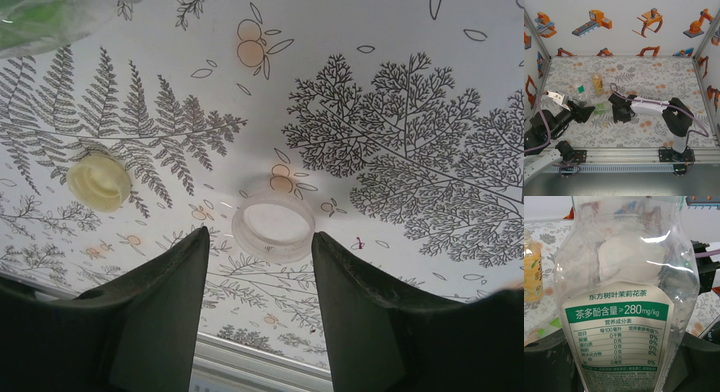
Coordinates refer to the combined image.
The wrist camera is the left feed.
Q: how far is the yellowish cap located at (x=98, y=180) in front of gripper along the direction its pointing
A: 3.6 cm or so.
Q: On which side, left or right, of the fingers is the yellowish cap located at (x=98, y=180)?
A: Going by the photo, left.
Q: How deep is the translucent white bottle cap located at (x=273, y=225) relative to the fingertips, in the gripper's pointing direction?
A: Still 1.6 cm.
